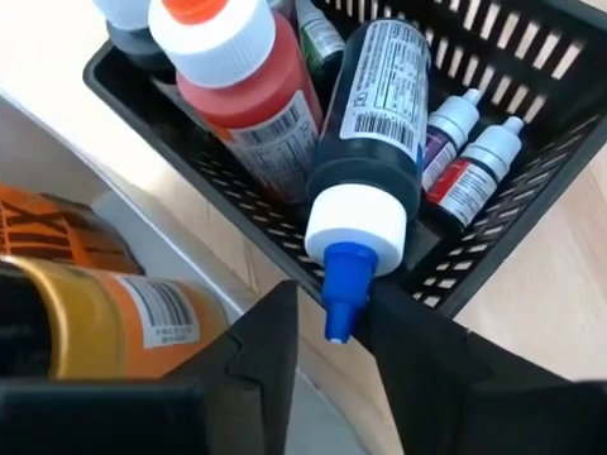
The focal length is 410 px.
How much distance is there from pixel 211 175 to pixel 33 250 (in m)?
0.066

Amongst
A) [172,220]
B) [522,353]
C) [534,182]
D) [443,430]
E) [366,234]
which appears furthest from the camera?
[172,220]

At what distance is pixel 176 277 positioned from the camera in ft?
0.605

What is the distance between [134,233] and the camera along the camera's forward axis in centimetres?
19.5

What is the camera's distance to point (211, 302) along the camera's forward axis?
17.0cm

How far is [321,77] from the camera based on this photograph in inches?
6.68

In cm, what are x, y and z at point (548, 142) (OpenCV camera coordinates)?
(9.0, -3.1, 15.1)

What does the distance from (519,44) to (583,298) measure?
0.093 meters

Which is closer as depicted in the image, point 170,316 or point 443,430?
point 443,430

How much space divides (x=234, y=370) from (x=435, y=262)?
0.115m

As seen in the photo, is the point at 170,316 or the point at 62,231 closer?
the point at 170,316

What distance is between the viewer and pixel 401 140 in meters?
0.118

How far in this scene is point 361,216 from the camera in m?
0.105

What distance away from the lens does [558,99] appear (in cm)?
14.0

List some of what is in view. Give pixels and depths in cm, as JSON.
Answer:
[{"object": "dark bottle", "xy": [368, 125], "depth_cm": 11.8}, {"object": "red bottle", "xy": [251, 89], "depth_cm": 10.9}, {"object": "black basket", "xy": [546, 190], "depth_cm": 10.8}]

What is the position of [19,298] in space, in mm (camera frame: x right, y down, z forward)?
(-60, 15, 85)

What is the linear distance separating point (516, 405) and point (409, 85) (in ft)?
0.354

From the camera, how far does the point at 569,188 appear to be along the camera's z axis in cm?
15.8
